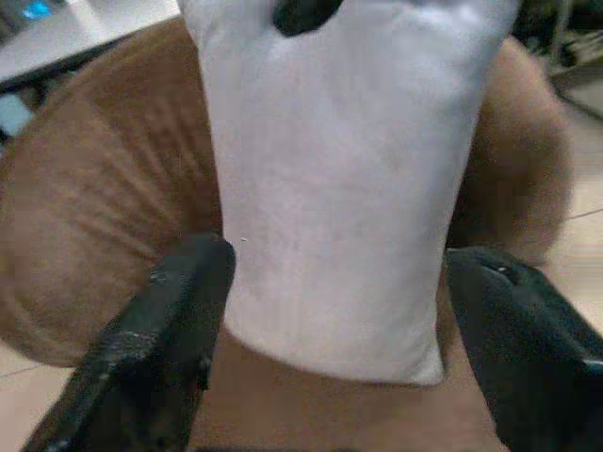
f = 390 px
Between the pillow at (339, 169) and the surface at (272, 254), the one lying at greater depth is the surface at (272, 254).
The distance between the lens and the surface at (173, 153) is 25.2 inches.
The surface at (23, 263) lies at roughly 21.1 inches from the camera.
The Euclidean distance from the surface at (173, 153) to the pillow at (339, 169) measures 17.6 inches.
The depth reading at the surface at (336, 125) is 10.3 inches.
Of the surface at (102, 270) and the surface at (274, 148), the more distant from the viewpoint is the surface at (102, 270).
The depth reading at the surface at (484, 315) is 3.2 inches.
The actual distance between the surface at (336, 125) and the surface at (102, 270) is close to 20.0 inches.
